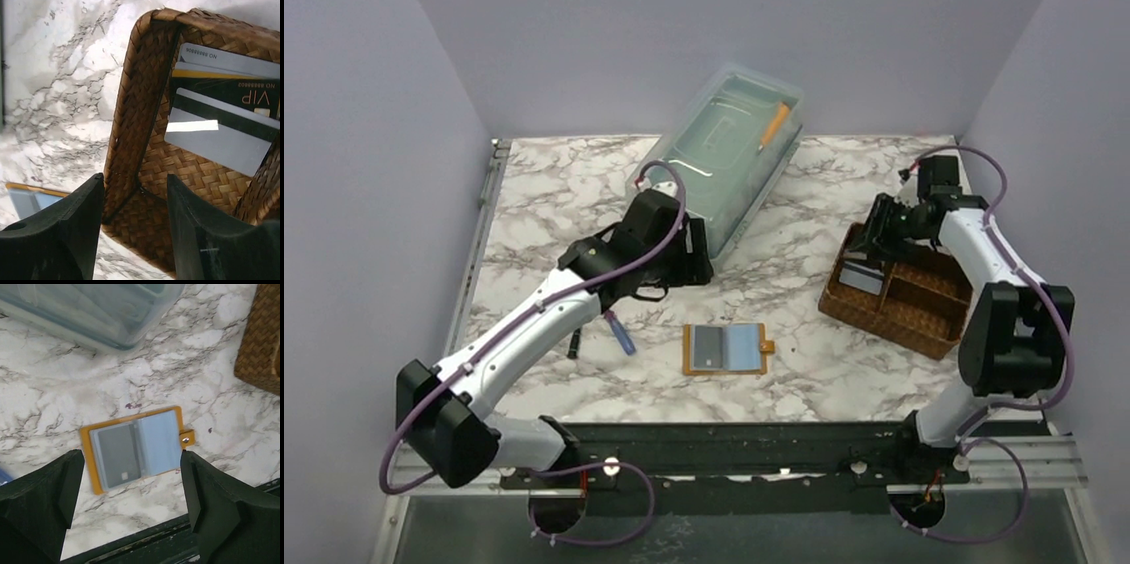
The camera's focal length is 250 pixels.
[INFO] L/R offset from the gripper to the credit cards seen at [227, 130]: right by 8 centimetres
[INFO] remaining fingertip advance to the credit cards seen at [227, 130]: 6 centimetres
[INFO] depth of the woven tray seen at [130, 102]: 17 centimetres
